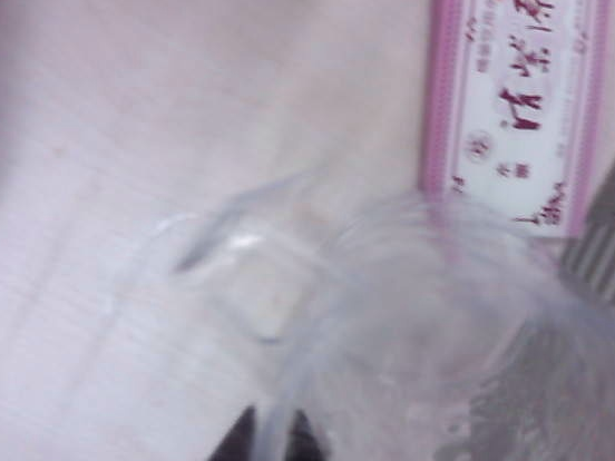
Checking: how far is point (134, 322) from my camera right now?
A) 33.3 cm
B) 17.1 cm
B
dist point (466, 26) to point (66, 106)?
A) 12.8 cm
B) 35.8 cm
C) 21.4 cm
D) 59.8 cm
A
Compute the depth of point (66, 106) in camera coordinates.
A) 7.4 cm
B) 15.8 cm
C) 33.5 cm
B
Quick one: depth of point (22, 351)?
A) 9.1 cm
B) 16.8 cm
B
Give the depth of point (182, 444) relative to the camera.
A) 10.7 cm
B) 17.9 cm
B
